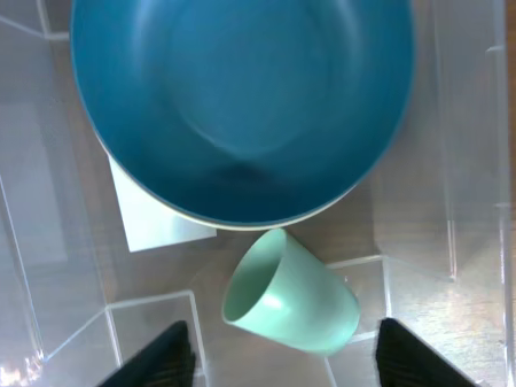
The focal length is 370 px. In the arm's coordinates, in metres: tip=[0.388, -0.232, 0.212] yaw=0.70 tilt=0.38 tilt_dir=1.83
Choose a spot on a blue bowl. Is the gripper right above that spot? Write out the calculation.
Blue bowl: at (243, 92)
Spot straight below the gripper: (247, 233)
Gap right in the picture ≈ 0.001 m
Gap up in the picture ≈ 0.100 m
Picture right, in the arm's axes = (cos(yaw), sin(yaw)) = (cos(0.70), sin(0.70)) = (0.765, 0.644)
Picture up, in the arm's axes = (-sin(yaw), cos(yaw)) = (-0.644, 0.765)
Move = gap right × picture right + gap up × picture up = 0.001 × (0.765, 0.644) + 0.100 × (-0.644, 0.765) = (-0.064, 0.077) m
Goal = tip + move = (0.388, -0.232) + (-0.064, 0.077) = (0.324, -0.155) m
Distance to move = √((-0.064)² + 0.077²) = 0.100 m
Lined up (within 0.02 m)? 0.100 ≥ 0.02, so no
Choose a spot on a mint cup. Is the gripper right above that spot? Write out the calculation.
Mint cup: at (291, 303)
Spot straight below the gripper: (247, 233)
Gap right in the picture ≈ 0.032 m
Gap up in the picture ≈ -0.053 m
Picture right, in the arm's axes = (cos(yaw), sin(yaw)) = (cos(0.70), sin(0.70)) = (0.765, 0.644)
Picture up, in the arm's axes = (-sin(yaw), cos(yaw)) = (-0.644, 0.765)
Move = gap right × picture right + gap up × picture up = 0.032 × (0.765, 0.644) + (-0.053) × (-0.644, 0.765) = (0.059, -0.020) m
Goal = tip + move = (0.388, -0.232) + (0.059, -0.020) = (0.447, -0.252) m
Distance to move = √(0.059² + (-0.020)²) = 0.062 m
Lined up (within 0.02 m)? 0.062 ≥ 0.02, so no
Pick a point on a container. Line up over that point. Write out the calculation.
Container: at (62, 300)
Spot straight below the gripper: (247, 233)
Gap right in the picture ≈ -0.145 m
Gap up in the picture ≈ -0.065 m
Picture right, in the arm's axes = (cos(yaw), sin(yaw)) = (cos(0.70), sin(0.70)) = (0.765, 0.644)
Picture up, in the arm's axes = (-sin(yaw), cos(yaw)) = (-0.644, 0.765)
Move = gap right × picture right + gap up × picture up = -0.145 × (0.765, 0.644) + (-0.065) × (-0.644, 0.765) = (-0.069, -0.143) m
Goal = tip + move = (0.388, -0.232) + (-0.069, -0.143) = (0.319, -0.375) m
Distance to move = √((-0.069)² + (-0.143)²) = 0.159 m
Already lined up (within 0.02 m)? 0.159 ≥ 0.02, so no
